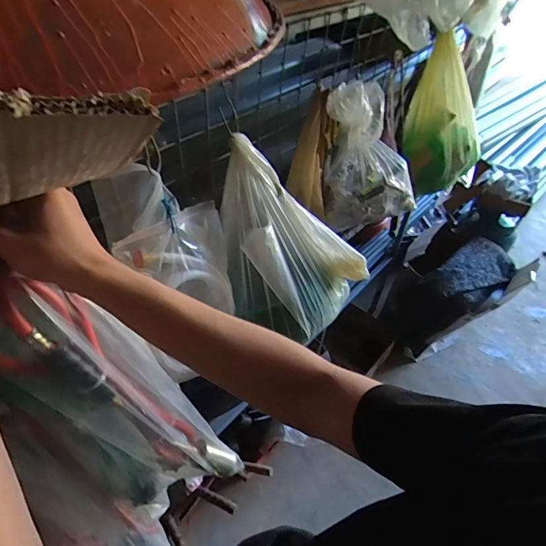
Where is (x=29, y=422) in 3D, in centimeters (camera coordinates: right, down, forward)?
(-28.2, 17.3, 44.6)

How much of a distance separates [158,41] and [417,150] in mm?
897

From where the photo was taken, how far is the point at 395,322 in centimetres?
179.7

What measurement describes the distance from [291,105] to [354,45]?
19.4 centimetres

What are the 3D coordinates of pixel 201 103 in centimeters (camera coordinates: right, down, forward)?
(-9.5, -22.6, 51.3)

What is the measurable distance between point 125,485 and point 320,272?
45.2cm

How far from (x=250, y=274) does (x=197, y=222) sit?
11.6 cm

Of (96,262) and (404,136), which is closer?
(96,262)

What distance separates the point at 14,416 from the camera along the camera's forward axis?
0.43m

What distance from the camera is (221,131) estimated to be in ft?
1.76

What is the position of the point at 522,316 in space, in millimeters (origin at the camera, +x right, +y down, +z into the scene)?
(1400, 247, 2163)

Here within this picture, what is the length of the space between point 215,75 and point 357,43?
52.8 cm

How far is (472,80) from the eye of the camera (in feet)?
4.06

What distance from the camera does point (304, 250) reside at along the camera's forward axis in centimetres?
63.5

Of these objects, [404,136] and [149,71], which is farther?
[404,136]

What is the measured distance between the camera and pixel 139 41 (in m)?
0.29

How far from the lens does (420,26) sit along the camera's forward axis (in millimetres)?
650

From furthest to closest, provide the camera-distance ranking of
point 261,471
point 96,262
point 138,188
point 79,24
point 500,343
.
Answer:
point 500,343, point 261,471, point 138,188, point 96,262, point 79,24

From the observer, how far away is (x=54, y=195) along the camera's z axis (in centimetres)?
34.0

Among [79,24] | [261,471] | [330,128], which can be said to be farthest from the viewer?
[261,471]

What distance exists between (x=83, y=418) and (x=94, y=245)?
25.2 cm

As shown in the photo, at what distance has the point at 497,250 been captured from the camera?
71.40 inches
